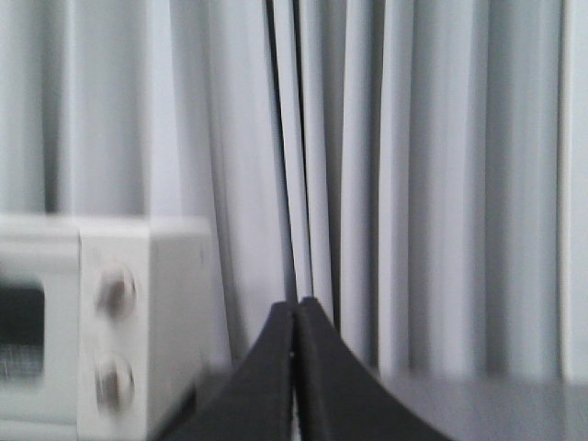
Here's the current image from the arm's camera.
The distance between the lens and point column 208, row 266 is 56.5 centimeters.
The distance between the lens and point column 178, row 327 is 46.5 centimeters.
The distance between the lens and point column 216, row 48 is 73.7 centimeters.
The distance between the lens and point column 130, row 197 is 74.6 centimeters.
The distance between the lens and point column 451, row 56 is 69.2 centimeters.
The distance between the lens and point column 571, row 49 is 65.5 centimeters.
